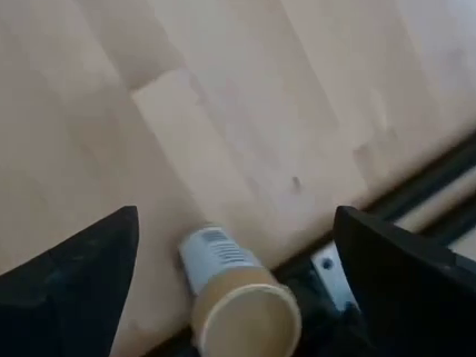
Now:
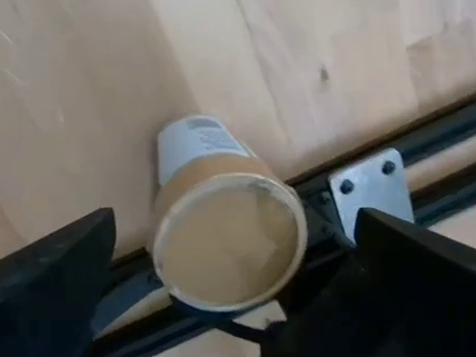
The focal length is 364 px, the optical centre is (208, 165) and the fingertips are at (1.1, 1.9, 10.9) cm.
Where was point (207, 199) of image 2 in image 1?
[232, 303]
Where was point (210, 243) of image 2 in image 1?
[238, 334]
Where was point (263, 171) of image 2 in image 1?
[266, 280]
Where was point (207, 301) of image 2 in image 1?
out of view
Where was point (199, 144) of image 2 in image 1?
[217, 257]
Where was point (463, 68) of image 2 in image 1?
[395, 158]
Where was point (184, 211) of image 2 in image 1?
[217, 315]
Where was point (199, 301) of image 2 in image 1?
out of view
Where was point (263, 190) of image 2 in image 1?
[268, 294]
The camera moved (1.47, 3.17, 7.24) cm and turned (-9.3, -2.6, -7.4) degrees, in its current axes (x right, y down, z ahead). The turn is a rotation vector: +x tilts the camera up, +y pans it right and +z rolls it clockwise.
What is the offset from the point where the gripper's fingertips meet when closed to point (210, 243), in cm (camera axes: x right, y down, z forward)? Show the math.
Match in image 1: (238, 334)
Lens distortion: small
Corrected for the turn = (238, 334) rotated by (9.3, 2.6, 7.4) degrees = (235, 271)
Parallax in y = 271 − 243 = 28 px
Pixels from centre = 271 − 165 = 106 px
Depth = (focal length × move down − pixels from centre × move ahead) ÷ parallax = (364 × 3.17 − 106 × 7.24) ÷ 28 = (1153.88 − 767.44) ÷ 28 = 386.44 ÷ 28 = 13.8 cm
Right of the camera = (x − centre x) × depth ÷ focal length = (210 − 208) × 13.8 ÷ 364 = 0.1 cm
Down from the camera = (y − centre y) × depth ÷ focal length = (243 − 165) × 13.8 ÷ 364 = 3.0 cm
Offset = (right, down, depth) − fingertips = (0.1, 3.0, 13.8) − (1.1, 1.9, 10.9) = (-1.0, 1.1, 2.9) cm
Between the fingers? no
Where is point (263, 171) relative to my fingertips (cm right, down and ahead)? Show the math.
Match in image 1: (266, 280)
Lens distortion: small
Corrected for the turn = (266, 280) rotated by (9.3, 2.6, 7.4) degrees = (269, 226)
Parallax in y = 226 − 171 = 55 px
Pixels from centre = 226 − 165 = 61 px
Depth = (focal length × move down − pixels from centre × move ahead) ÷ parallax = (364 × 3.17 − 61 × 7.24) ÷ 55 = (1153.88 − 441.64) ÷ 55 = 712.24 ÷ 55 = 12.9 cm
Right of the camera = (x − centre x) × depth ÷ focal length = (263 − 208) × 12.9 ÷ 364 = 1.9 cm
Down from the camera = (y − centre y) × depth ÷ focal length = (171 − 165) × 12.9 ÷ 364 = 0.2 cm
Offset = (right, down, depth) − fingertips = (1.9, 0.2, 12.9) − (1.1, 1.9, 10.9) = (0.8, -1.7, 2.0) cm
Between the fingers? no
